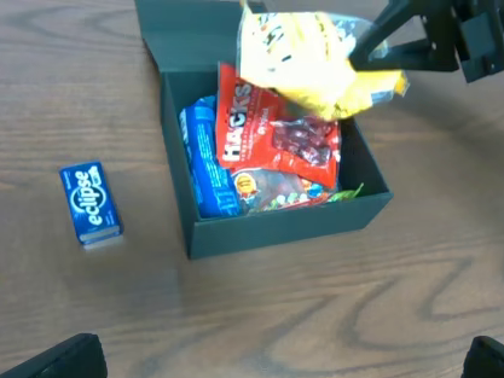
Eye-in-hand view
If the blue Eclipse gum pack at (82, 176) should be pushed toward the blue packet at (218, 201), do the fingers go on its right or left side in the camera image?
Answer:
left
If a cursor that belongs on the blue packet at (218, 201) sat on the blue Eclipse gum pack instead, which way would it be off, right or left?
Answer:
left
